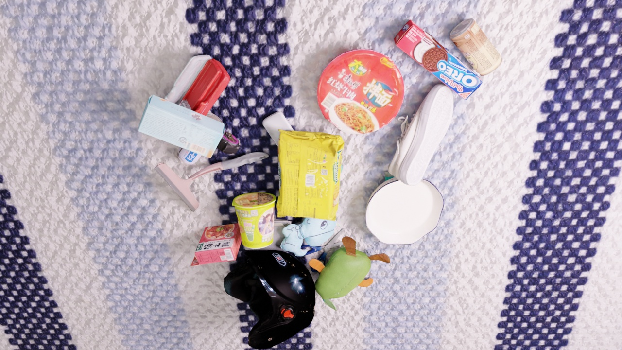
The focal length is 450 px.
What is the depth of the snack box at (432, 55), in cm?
97.1
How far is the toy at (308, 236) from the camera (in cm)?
119.7
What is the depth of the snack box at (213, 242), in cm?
119.9
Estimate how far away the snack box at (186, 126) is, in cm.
99.6
